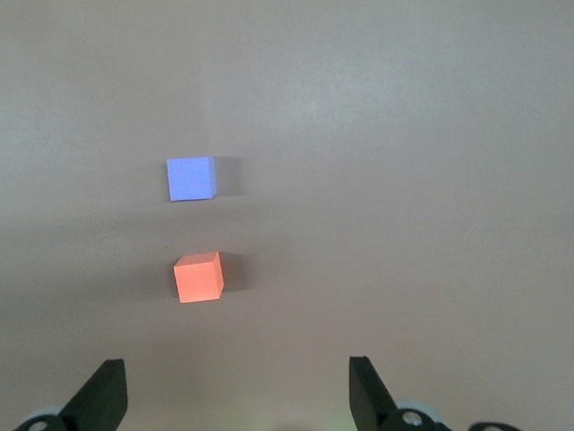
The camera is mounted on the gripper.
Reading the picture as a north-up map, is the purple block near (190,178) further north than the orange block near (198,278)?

Yes.

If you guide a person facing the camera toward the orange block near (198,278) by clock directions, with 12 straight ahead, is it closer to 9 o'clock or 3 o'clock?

3 o'clock.

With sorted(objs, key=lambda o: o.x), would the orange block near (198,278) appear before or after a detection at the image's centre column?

Before.

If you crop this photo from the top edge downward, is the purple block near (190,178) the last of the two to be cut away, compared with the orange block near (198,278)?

No.

